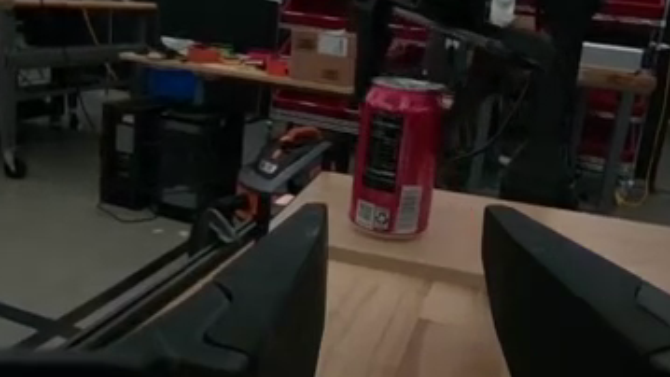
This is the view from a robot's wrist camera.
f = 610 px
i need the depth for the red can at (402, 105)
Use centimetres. ~46 centimetres.
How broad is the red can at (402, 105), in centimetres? ~6 centimetres.
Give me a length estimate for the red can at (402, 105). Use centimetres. ~13 centimetres.
